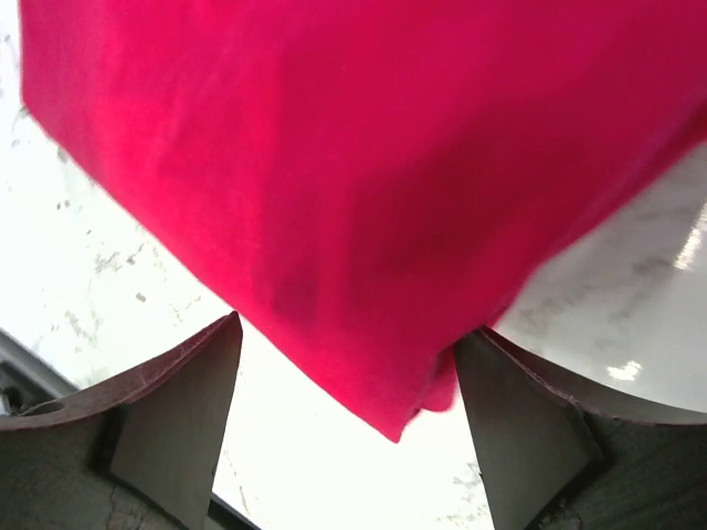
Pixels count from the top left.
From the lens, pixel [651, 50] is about 10 cm away.
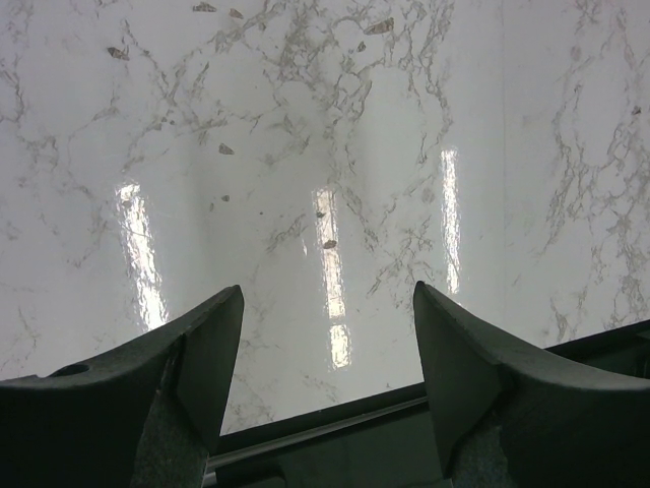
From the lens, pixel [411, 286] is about 34 cm away.
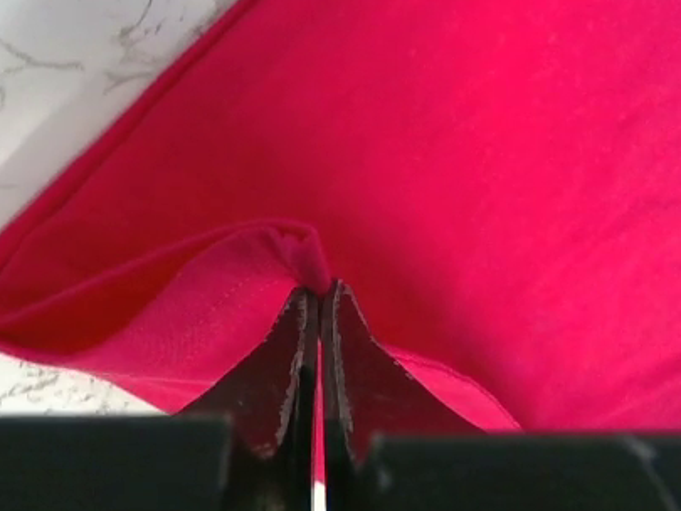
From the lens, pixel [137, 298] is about 19 cm away.
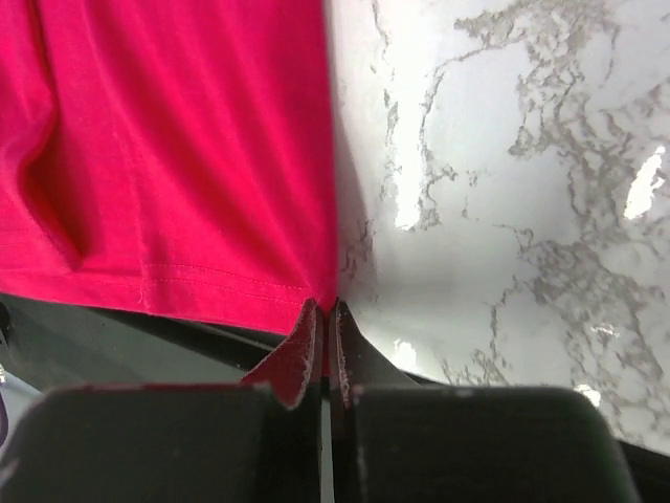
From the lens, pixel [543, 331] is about 12 cm away.
